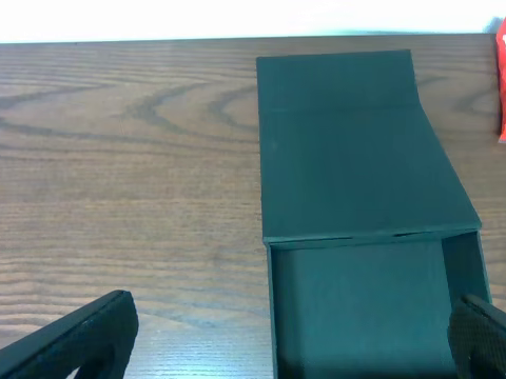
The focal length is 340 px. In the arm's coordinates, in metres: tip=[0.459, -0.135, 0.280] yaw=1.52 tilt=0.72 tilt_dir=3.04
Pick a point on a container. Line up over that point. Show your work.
Container: pixel (361, 180)
Spot straight below the gripper: (276, 289)
Offset right in the image ≈ 0.084 m
Offset up in the image ≈ 0.107 m
Image right, in the arm's axes = (cos(yaw), sin(yaw)) = (cos(1.52), sin(1.52)) = (0.051, 0.999)
Image up, in the arm's axes = (-sin(yaw), cos(yaw)) = (-0.999, 0.051)
Move = offset right * image right + offset up * image up = 0.084 * (0.051, 0.999) + 0.107 * (-0.999, 0.051) = (-0.103, 0.089) m
Goal = tip + move = (0.459, -0.135) + (-0.103, 0.089) = (0.356, -0.046) m
Distance to move = sqrt((-0.103)^2 + 0.089^2) = 0.136 m
Lined up before the move (within 0.02 m)? 0.136 >= 0.02, so no
